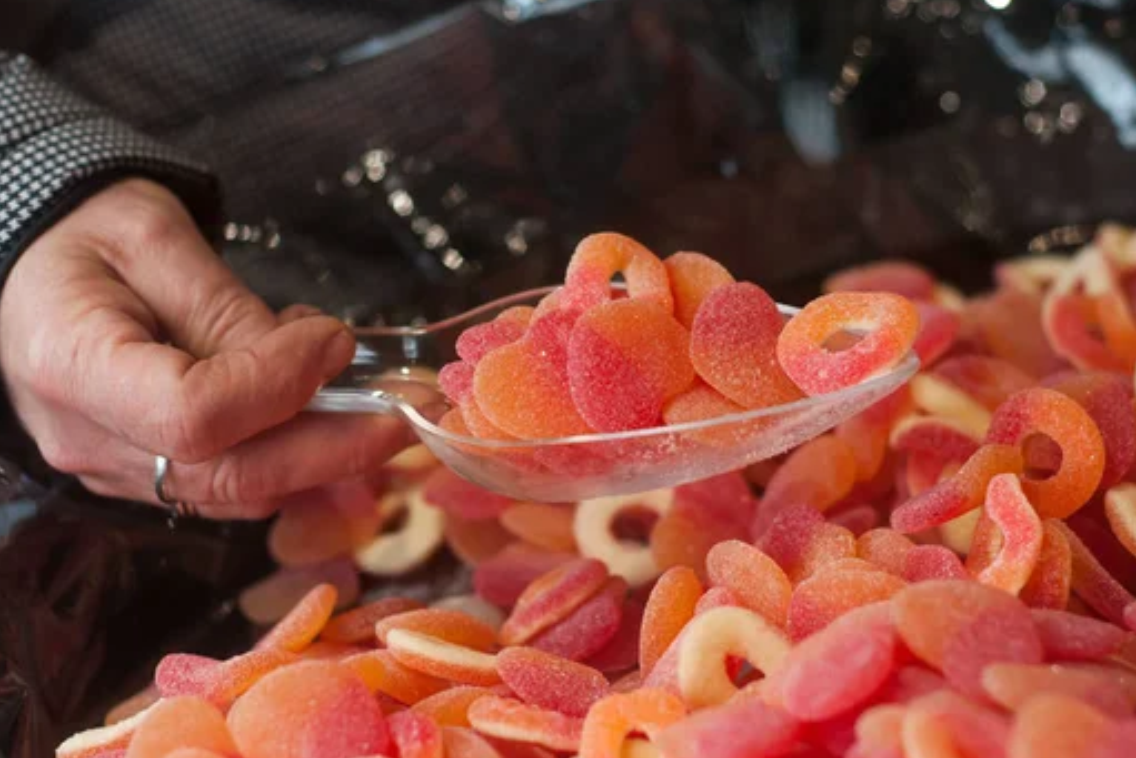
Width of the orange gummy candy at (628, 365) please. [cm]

It measures about 3.3 centimetres.

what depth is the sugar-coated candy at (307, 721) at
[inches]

Roughly 17.9 inches from the viewpoint.

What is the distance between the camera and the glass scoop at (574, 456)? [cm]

Roughly 51.7 centimetres.

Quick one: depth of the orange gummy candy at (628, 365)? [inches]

Its depth is about 19.9 inches.

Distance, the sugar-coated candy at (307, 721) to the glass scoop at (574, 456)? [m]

Somewhere around 0.107 metres.

